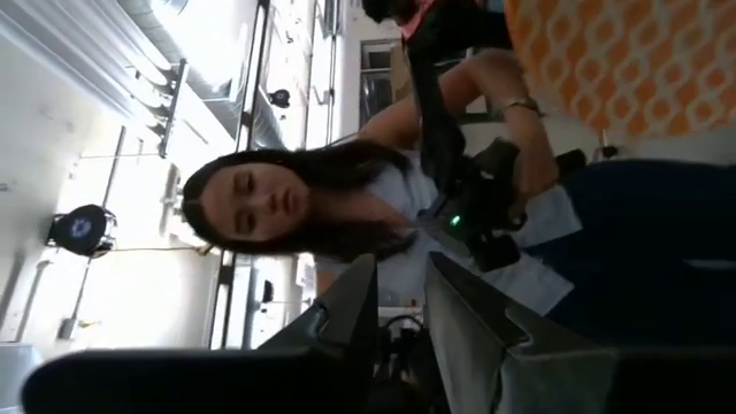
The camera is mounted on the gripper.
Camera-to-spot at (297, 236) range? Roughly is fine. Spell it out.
fifty-six centimetres
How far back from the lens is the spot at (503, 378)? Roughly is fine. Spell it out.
six centimetres
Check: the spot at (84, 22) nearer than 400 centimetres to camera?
yes
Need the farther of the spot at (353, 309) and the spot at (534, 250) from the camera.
the spot at (534, 250)
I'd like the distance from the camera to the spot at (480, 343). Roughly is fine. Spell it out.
seven centimetres
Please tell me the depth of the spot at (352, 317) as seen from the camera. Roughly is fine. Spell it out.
seven centimetres
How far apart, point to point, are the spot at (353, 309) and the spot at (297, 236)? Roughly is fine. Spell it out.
fifty centimetres
